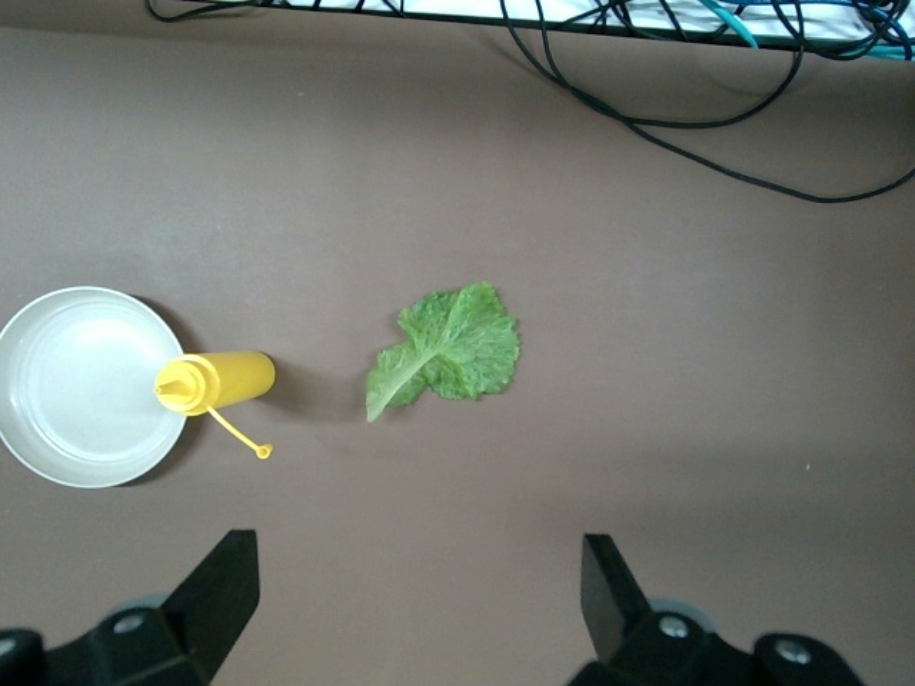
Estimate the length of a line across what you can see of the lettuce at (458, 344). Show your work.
Real size ≈ 14.4 cm
Edge pixels: (376, 362), (518, 332)
Apparent size = √((518 - 376)² + (362 - 332)²) = 145 px
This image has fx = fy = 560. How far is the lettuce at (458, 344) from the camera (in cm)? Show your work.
Distance from the camera = focal length · real size / apparent size = 560 · 14.4 / 145 = 55.6 cm
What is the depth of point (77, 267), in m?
0.559
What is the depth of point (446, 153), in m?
0.557
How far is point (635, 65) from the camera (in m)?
0.556
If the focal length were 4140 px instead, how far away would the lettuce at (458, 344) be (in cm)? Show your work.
Distance from the camera = focal length · real size / apparent size = 4140 · 14.4 / 145 = 411.1 cm
